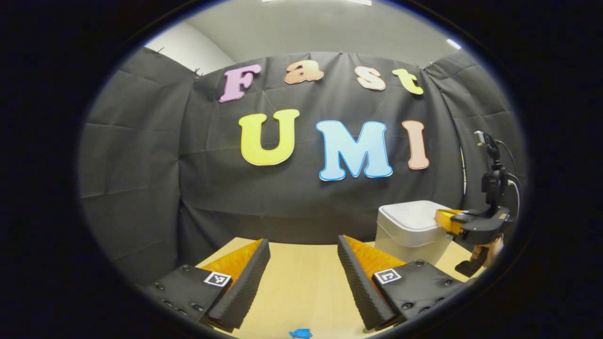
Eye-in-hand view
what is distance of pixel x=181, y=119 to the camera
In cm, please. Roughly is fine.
74 cm

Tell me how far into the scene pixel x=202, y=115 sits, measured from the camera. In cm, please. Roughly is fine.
73 cm

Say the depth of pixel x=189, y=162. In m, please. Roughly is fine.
0.74 m

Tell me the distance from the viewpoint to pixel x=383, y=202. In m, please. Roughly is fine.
0.61 m

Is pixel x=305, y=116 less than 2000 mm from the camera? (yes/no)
yes

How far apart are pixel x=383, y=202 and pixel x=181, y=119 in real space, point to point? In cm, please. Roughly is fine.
136 cm

